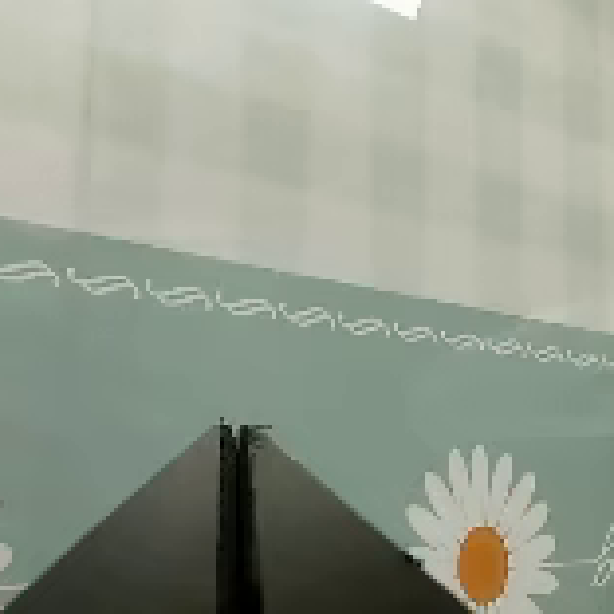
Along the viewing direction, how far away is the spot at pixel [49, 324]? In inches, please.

13.7 inches

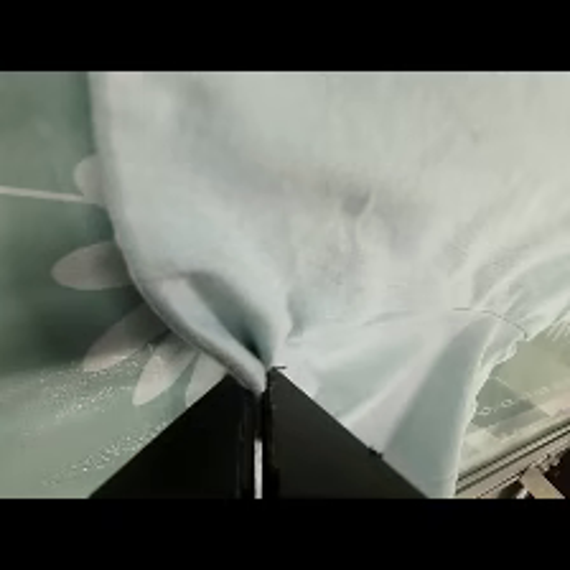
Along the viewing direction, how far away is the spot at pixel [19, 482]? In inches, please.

6.1 inches

